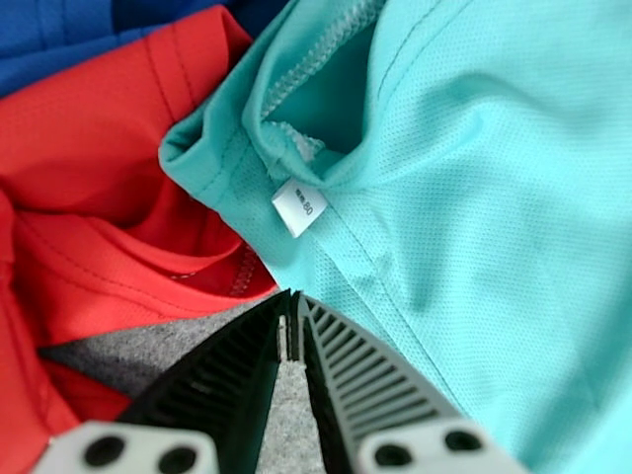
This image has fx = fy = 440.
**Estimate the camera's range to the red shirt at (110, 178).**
It's 11.8 centimeters away.

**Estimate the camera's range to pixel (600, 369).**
It's 15.4 centimeters away.

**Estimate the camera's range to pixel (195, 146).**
It's 10.0 centimeters away.

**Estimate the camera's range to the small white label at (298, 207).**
It's 12.2 centimeters away.

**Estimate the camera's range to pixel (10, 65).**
It's 10.2 centimeters away.

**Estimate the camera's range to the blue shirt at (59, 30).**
It's 10.3 centimeters away.

